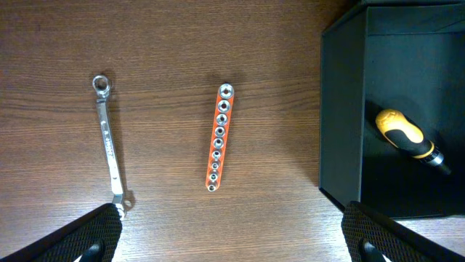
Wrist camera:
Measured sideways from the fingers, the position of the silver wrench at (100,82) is 0.150 m left.
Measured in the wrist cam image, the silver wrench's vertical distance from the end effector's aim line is 0.005 m up.
